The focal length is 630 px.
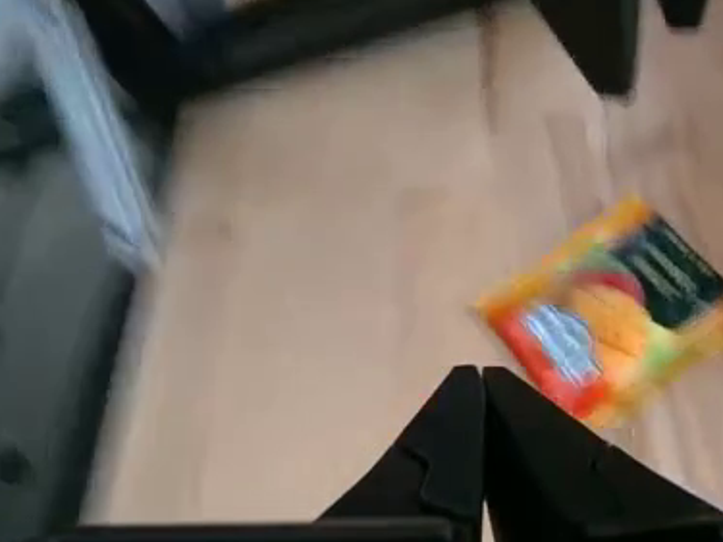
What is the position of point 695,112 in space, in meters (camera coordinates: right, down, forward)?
(0.141, -0.067, 0.252)

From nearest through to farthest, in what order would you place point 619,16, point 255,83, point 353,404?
point 619,16 → point 353,404 → point 255,83

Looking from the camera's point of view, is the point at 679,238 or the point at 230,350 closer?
the point at 679,238

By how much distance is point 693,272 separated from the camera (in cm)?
21.6

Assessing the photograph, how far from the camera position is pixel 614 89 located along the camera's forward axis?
18.8 cm

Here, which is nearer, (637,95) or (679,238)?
(679,238)

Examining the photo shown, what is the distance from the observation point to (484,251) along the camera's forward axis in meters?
0.265

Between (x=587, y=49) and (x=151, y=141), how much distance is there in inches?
11.73

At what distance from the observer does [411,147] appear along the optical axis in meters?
0.317

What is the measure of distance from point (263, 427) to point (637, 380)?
0.502 feet

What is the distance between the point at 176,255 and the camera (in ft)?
1.166

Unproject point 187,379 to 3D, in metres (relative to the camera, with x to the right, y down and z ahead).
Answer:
(-0.081, 0.051, 0.304)

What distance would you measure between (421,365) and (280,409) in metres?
0.065

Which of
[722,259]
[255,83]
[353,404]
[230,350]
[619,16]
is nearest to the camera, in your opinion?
[619,16]

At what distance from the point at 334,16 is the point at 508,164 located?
15.9 cm

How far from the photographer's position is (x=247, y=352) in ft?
0.971

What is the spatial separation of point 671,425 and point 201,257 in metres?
0.246

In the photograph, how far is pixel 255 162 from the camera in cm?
36.7

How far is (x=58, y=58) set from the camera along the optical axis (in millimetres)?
345

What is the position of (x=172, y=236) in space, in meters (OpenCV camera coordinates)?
(-0.105, -0.019, 0.365)

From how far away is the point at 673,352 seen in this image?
0.674 feet

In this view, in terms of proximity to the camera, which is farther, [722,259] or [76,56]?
[76,56]

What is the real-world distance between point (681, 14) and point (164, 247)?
279 millimetres
